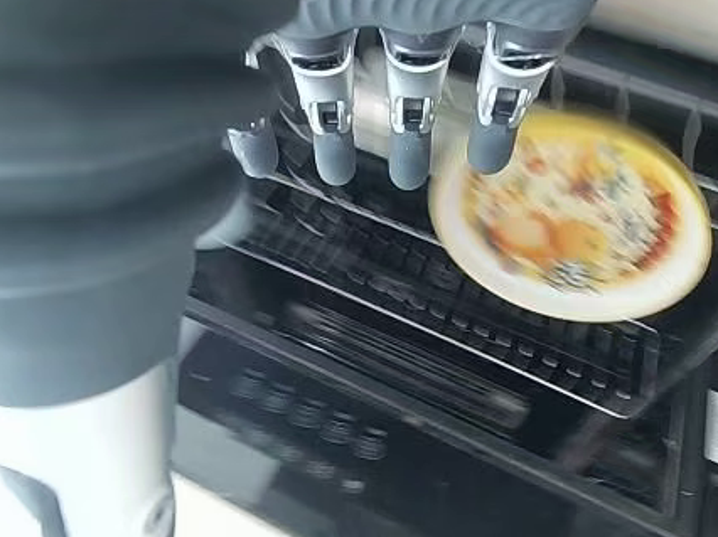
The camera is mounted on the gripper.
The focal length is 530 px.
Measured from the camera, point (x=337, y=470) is 326 millimetres away.
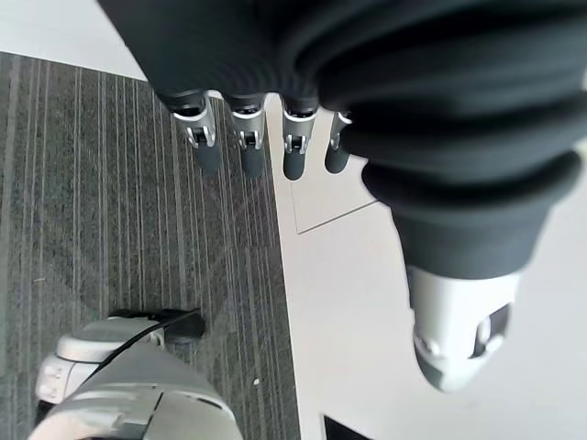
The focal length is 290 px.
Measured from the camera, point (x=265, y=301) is 750 millimetres away.
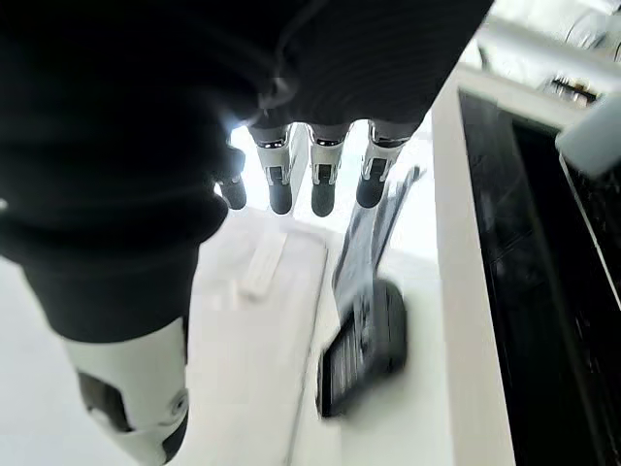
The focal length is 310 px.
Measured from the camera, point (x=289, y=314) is 720 millimetres away.
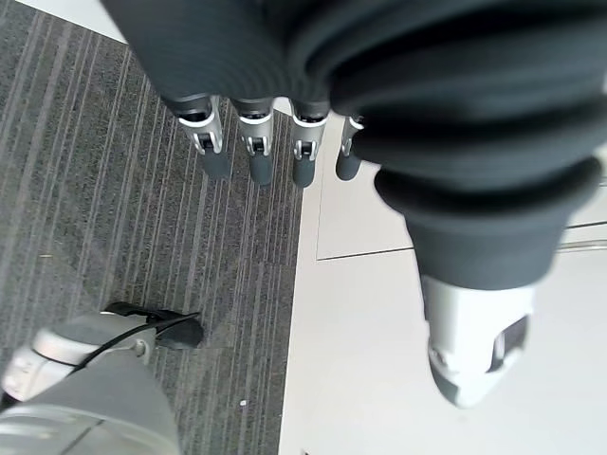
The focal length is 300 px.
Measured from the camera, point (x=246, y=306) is 718 millimetres away.
